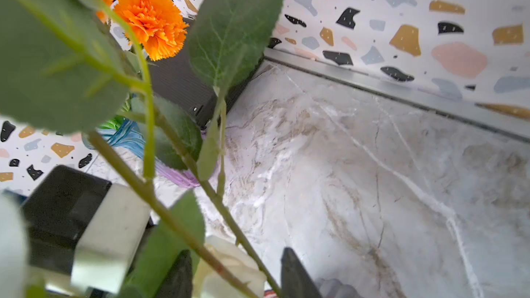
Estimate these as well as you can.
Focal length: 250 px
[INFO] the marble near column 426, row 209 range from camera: 0.311 metres.
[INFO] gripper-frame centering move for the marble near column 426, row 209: 0.238 metres to the right / 0.144 metres down.
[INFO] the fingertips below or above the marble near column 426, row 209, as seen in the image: Below.
